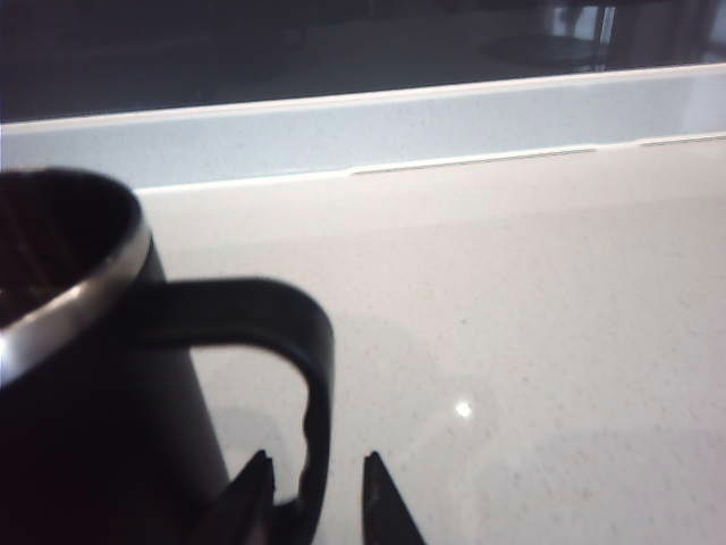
(1) To center the gripper on the mug at pixel (x=78, y=376), go left or right?
Solution: Left.
(2) Looking at this frame, how far are the fingertips from the loop handle at pixel (x=312, y=351)?
Solution: 0.03 meters.
